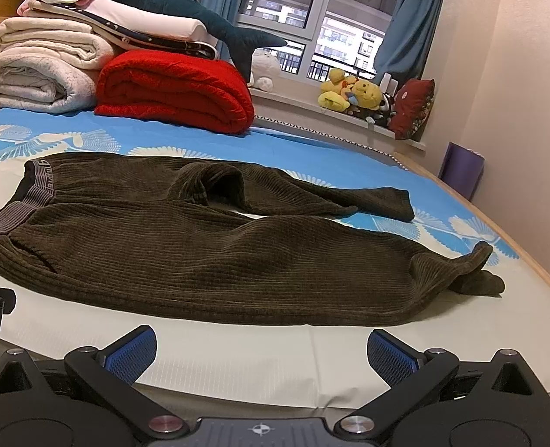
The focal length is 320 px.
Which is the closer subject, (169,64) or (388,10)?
(169,64)

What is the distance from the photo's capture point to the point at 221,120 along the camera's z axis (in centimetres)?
112.0

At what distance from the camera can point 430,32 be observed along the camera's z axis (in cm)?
192.1

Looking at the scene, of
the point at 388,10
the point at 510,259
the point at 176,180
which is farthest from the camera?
the point at 388,10

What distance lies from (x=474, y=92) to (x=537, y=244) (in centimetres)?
101.0

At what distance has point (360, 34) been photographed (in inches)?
88.79

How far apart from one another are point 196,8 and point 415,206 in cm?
114.0

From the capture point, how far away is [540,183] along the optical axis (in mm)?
1071

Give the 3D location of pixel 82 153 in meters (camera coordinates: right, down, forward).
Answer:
(-0.414, -0.163, 0.612)

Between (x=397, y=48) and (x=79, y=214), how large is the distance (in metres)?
2.306

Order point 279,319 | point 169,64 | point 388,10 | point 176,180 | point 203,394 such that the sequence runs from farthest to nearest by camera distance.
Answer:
point 388,10 → point 169,64 → point 176,180 → point 279,319 → point 203,394

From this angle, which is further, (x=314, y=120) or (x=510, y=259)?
(x=314, y=120)

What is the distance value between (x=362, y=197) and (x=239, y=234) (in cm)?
41.1

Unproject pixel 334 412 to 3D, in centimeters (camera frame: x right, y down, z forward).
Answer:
(5.4, 16.5, 25.0)

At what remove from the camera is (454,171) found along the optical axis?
1.497 meters

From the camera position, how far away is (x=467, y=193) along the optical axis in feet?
4.921

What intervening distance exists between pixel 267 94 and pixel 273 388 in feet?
5.070

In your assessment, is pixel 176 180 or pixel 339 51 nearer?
pixel 176 180

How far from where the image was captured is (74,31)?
939mm

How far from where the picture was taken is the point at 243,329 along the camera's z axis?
317mm

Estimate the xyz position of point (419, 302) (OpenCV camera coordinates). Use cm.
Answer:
(20.2, 10.6, 41.2)

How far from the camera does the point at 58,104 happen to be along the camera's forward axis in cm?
95.1

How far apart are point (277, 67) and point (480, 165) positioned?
1.192 m
